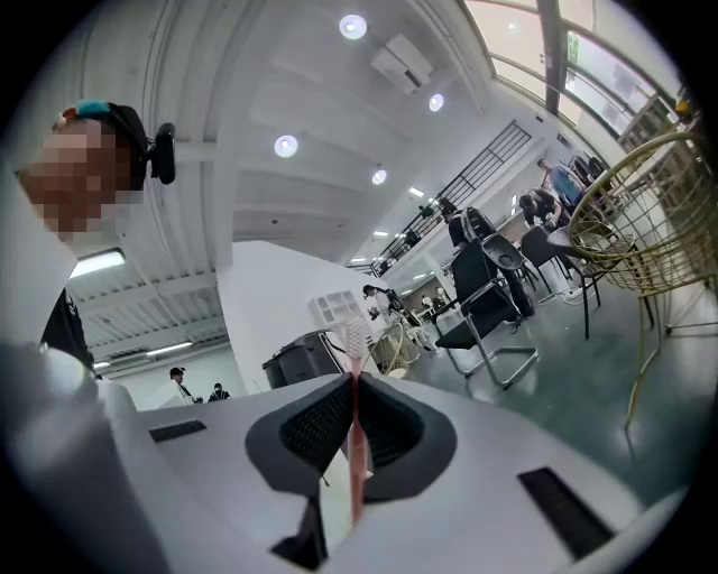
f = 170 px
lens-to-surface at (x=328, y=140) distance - 3.65 meters
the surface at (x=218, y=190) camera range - 1.09 meters
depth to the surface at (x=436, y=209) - 5.31 meters
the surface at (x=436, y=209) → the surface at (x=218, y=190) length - 6.11 meters
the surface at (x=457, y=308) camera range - 5.14 meters
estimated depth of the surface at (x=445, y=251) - 5.56 meters
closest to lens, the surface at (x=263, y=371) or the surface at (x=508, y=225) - The surface at (x=263, y=371)
